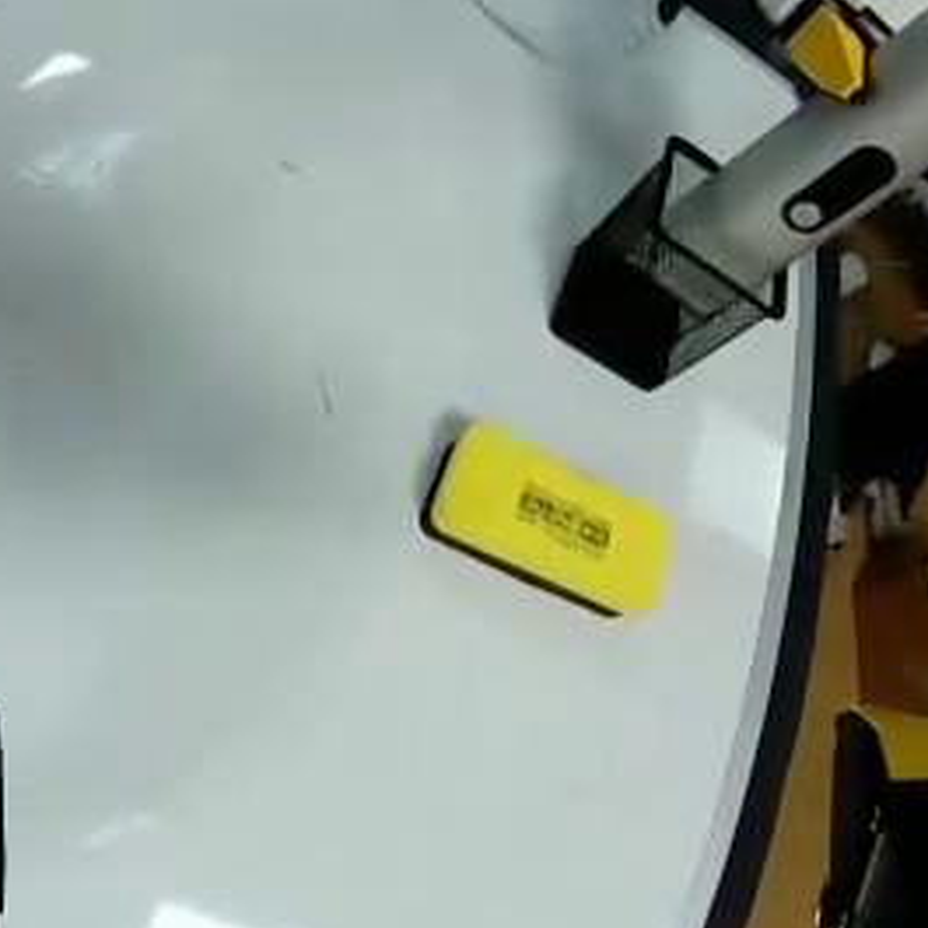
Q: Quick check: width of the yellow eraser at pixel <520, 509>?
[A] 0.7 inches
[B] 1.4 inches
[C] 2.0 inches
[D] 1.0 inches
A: [C] 2.0 inches
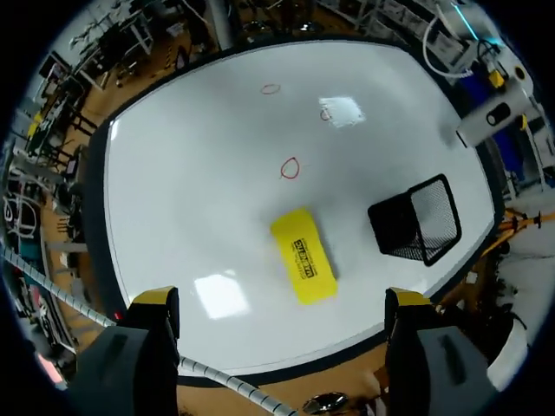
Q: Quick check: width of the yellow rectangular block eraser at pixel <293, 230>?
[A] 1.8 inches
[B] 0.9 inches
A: [A] 1.8 inches
